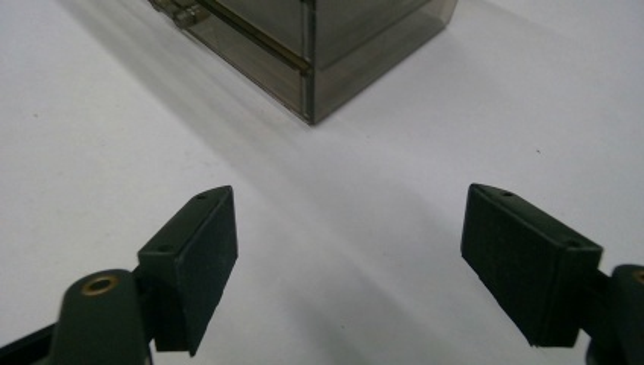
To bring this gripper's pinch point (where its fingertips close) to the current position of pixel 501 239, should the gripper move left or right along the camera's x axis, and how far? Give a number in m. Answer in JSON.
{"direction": "right", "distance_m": 0.036}

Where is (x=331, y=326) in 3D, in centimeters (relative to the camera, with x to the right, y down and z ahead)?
(0.4, 5.6, 12.7)

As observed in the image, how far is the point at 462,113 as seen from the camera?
7.32 inches

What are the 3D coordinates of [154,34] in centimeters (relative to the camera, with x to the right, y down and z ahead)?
(-11.1, -9.8, 21.8)

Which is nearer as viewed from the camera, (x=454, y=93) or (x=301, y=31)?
(x=301, y=31)

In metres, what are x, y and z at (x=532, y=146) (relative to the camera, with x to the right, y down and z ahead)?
(0.112, -0.019, 0.175)

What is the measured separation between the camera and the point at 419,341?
0.125 metres

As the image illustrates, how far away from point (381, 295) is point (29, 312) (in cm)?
13.8

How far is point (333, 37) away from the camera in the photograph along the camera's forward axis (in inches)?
5.60

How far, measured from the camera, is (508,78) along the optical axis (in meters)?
0.203

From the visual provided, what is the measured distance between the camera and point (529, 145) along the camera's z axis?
0.175 m

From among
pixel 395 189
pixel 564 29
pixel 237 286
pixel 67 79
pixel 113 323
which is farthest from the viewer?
pixel 564 29

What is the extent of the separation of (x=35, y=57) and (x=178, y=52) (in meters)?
0.088

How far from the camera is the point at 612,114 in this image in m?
0.189

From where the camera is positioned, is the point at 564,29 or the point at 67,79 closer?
the point at 67,79

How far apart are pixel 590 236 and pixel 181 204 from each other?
0.612ft

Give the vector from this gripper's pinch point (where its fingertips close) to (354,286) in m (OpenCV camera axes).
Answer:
(0.005, 0.036, 0.023)

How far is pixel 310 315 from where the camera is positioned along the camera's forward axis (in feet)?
0.423

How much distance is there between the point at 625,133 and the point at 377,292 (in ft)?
0.556

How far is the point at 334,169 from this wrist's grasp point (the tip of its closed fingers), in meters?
0.053

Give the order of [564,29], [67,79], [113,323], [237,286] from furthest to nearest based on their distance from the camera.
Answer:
[564,29] → [67,79] → [237,286] → [113,323]

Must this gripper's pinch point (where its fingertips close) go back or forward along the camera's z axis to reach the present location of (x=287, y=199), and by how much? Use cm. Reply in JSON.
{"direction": "forward", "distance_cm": 4.3}

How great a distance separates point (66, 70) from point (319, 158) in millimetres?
166

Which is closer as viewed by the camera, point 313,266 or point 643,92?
point 313,266

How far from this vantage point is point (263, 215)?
0.494 ft

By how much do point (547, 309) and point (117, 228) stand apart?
0.158 m

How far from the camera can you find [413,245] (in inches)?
5.71
